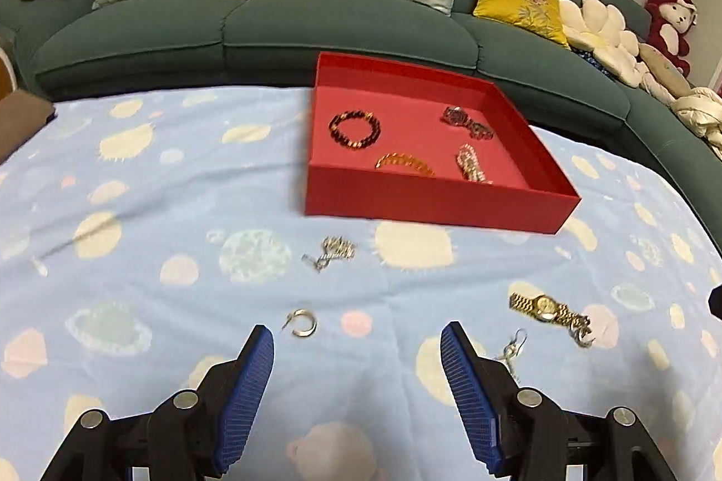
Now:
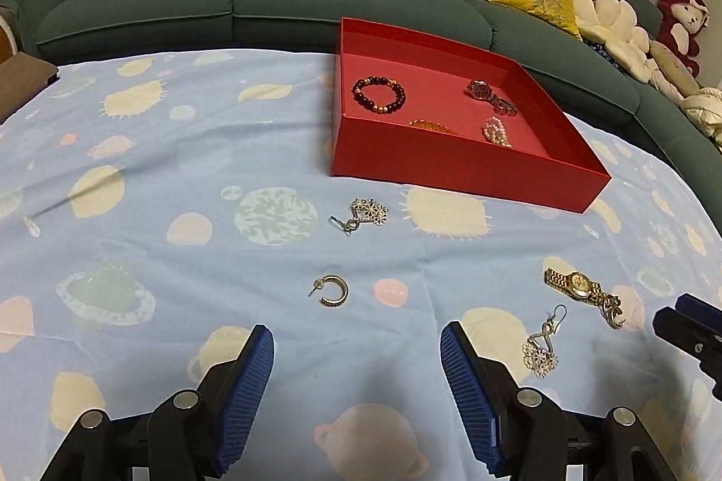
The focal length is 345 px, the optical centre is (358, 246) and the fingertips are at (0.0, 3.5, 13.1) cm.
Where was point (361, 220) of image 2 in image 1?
[331, 257]
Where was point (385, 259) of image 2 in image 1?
[352, 294]
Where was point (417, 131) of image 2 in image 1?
[383, 172]
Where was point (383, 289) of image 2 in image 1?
[350, 321]
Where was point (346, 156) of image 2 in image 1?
[318, 196]
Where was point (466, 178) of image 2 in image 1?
[434, 211]
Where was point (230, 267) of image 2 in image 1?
[214, 304]
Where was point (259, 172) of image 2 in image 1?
[240, 215]
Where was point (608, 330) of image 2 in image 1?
[576, 350]
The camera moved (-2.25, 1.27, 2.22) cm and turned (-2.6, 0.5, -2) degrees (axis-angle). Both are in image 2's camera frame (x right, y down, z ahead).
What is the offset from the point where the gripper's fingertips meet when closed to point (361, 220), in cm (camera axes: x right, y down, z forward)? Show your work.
In image 1: (331, 257)
Lens distortion: small
With the camera's turn undone = (331, 257) rotated by (2.6, -0.5, 2) degrees = (328, 240)
Parallax in x = 328 - 361 = -33 px
Pixels from centre = 328 - 358 = -30 px
Depth = (focal length · move right - pixels from centre · move ahead) / parallax = (345 · (-2.25) - (-30) · 2.22) / (-33) = (-776.25 - (-66.6)) / (-33) = -709.65 / (-33) = 21.5 cm
Right of the camera = (x - centre x) · depth / focal length = (361 - 358) · 21.5 / 345 = 0.2 cm
Down from the camera = (y - centre y) · depth / focal length = (220 - 246) · 21.5 / 345 = -1.6 cm
From the fingertips = (right, down, depth) - fingertips = (0.2, -1.6, 21.5) - (0.0, 3.5, 13.1) = (0.2, -5.1, 8.4) cm
Between the fingers? no
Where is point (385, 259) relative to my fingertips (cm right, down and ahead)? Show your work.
In image 1: (352, 294)
Lens distortion: small
With the camera's turn undone = (352, 294) rotated by (2.6, -0.5, 2) degrees = (348, 278)
Parallax in x = 348 - 385 = -37 px
Pixels from centre = 348 - 358 = -10 px
Depth = (focal length · move right - pixels from centre · move ahead) / parallax = (345 · (-2.25) - (-10) · 2.22) / (-37) = (-776.25 - (-22.2)) / (-37) = -754.05 / (-37) = 20.4 cm
Right of the camera = (x - centre x) · depth / focal length = (385 - 358) · 20.4 / 345 = 1.6 cm
Down from the camera = (y - centre y) · depth / focal length = (259 - 246) · 20.4 / 345 = 0.8 cm
From the fingertips = (right, down, depth) - fingertips = (1.6, 0.8, 20.4) - (0.0, 3.5, 13.1) = (1.6, -2.7, 7.3) cm
Between the fingers? no
